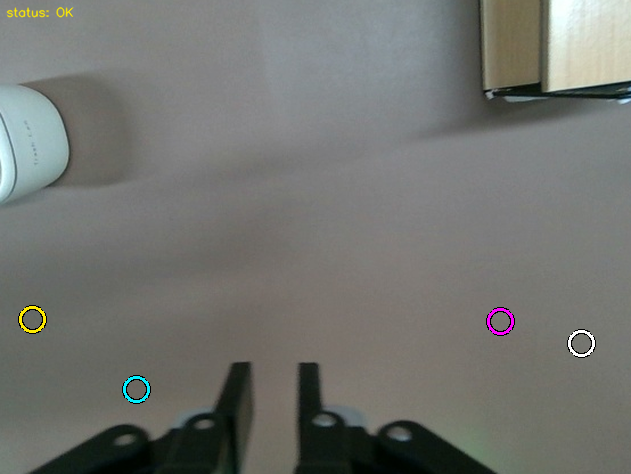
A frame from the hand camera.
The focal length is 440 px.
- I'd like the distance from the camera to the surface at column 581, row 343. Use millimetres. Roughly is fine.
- Depth: 633mm.
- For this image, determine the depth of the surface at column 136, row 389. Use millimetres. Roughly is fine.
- Somewhere near 656mm.
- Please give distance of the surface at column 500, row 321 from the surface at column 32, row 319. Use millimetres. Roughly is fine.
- About 666mm, straight-line.
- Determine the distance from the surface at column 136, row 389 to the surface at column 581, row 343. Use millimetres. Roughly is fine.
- Approximately 653mm.
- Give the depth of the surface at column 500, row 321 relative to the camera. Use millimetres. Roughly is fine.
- I'd say 622mm.
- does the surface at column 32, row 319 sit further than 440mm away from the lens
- Yes
